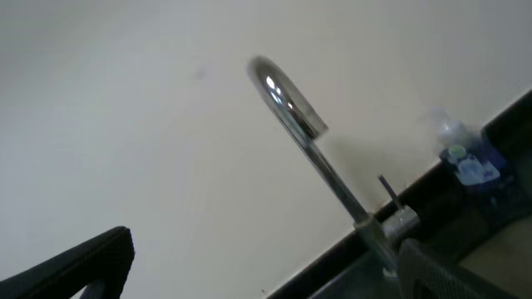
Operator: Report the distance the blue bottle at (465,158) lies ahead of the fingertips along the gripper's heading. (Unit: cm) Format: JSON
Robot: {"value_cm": 24.4}
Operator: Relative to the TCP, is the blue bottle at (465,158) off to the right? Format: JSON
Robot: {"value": true}
